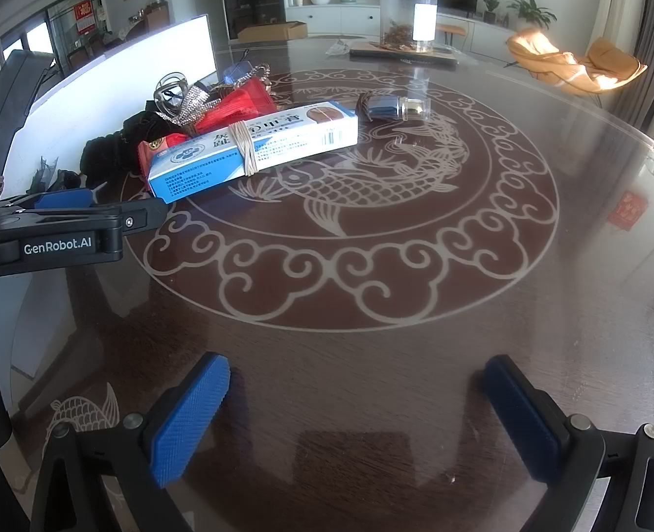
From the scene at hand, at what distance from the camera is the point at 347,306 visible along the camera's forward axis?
0.131 metres

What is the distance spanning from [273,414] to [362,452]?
37mm

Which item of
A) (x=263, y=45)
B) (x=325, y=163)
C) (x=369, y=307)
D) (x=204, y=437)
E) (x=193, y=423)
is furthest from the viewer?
(x=263, y=45)

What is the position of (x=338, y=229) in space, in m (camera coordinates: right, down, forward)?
(0.006, -0.019, 0.158)

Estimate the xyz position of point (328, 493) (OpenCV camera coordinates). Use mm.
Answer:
(-1, 81, 86)

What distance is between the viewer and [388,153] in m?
0.198

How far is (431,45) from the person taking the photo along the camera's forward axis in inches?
13.42

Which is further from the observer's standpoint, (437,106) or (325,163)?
(437,106)

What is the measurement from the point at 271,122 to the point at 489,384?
0.197 m

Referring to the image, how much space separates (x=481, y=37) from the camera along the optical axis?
5.587 ft

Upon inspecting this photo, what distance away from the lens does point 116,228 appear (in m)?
0.117

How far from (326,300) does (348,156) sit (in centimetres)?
11.2

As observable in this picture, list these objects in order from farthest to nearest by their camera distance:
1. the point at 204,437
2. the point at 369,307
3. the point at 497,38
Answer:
1. the point at 497,38
2. the point at 369,307
3. the point at 204,437

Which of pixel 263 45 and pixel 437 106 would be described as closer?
pixel 437 106

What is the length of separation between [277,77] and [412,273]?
1.042 ft

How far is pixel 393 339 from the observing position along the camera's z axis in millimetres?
120

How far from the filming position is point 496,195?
168 mm

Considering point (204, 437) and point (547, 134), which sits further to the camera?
point (547, 134)

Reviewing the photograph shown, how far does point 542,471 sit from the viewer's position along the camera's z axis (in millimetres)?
51

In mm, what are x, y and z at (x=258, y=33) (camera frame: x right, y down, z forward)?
(-712, -2214, 2204)

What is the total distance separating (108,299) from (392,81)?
0.338m

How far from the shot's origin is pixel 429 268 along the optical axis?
0.140m

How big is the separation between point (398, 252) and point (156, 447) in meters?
0.130
